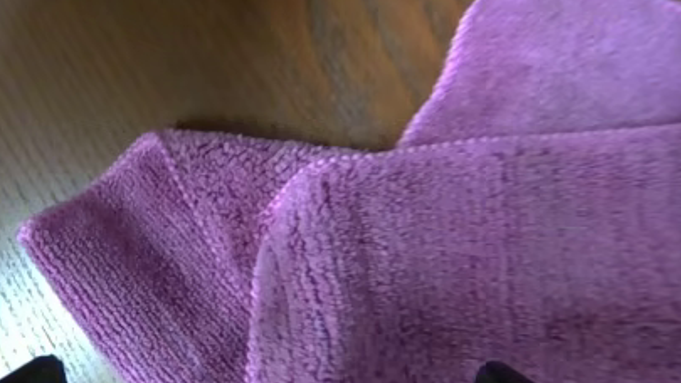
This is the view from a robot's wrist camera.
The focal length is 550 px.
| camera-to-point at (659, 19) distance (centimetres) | 16.3 |
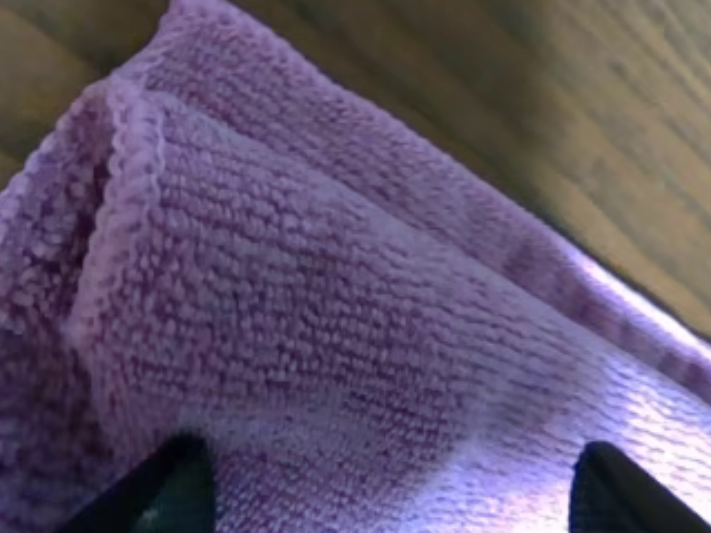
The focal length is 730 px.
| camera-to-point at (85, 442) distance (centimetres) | 9.4 |
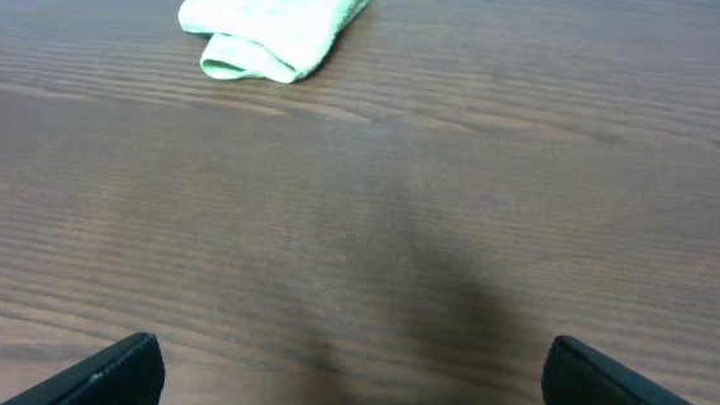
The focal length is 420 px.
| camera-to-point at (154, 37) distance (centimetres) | 36.8 |
